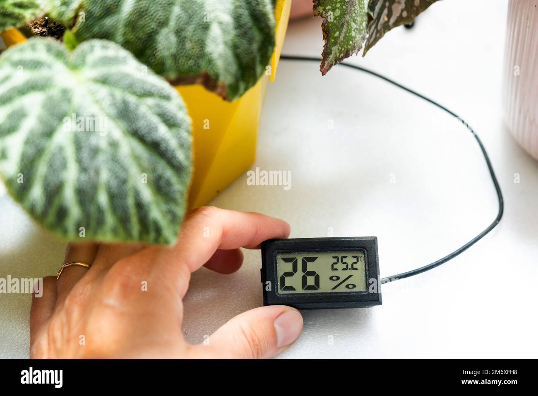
Along whichever side is longest, how long is the black plastic sensor casing? (Unit: centimeters) Say it as you would aloud. five centimetres
distance from camera to the black plastic sensor casing? (Unit: centimeters) Say it as you would aloud. thirty centimetres
